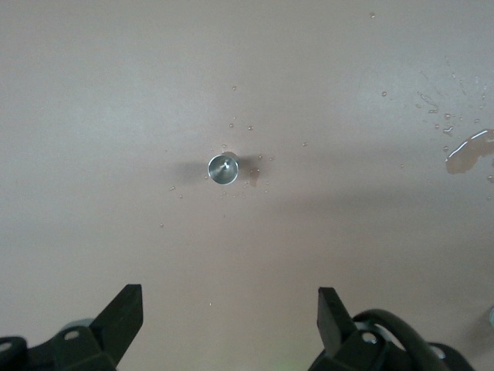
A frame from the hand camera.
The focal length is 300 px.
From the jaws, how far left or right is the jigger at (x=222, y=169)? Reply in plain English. The left/right gap between the gripper fingers and the jigger at (x=222, y=169) measures 3.4 cm to the left.
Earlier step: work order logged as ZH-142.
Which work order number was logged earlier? ZH-142
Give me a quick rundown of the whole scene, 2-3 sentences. A small, round, shiny metal object that looks like a cup sits on a plain pale surface. Water droplets are scattered around, with a larger puddle at the right edge. Two black gripper fingers show at the bottom, and a sliver of something else is cut off at the lower right edge.
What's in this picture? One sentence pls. A robot gripper's view of a small shiny metal cup-like object on a wet, pale surface.
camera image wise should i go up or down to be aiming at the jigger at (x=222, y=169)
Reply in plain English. To aim directly at the jigger at (x=222, y=169), the end effector must shift, in its own camera frame, up.
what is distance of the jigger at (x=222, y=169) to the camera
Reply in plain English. The depth of the jigger at (x=222, y=169) is 49.4 cm.
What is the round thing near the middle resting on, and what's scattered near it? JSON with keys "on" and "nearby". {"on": "plain pale surface", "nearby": "water droplets"}
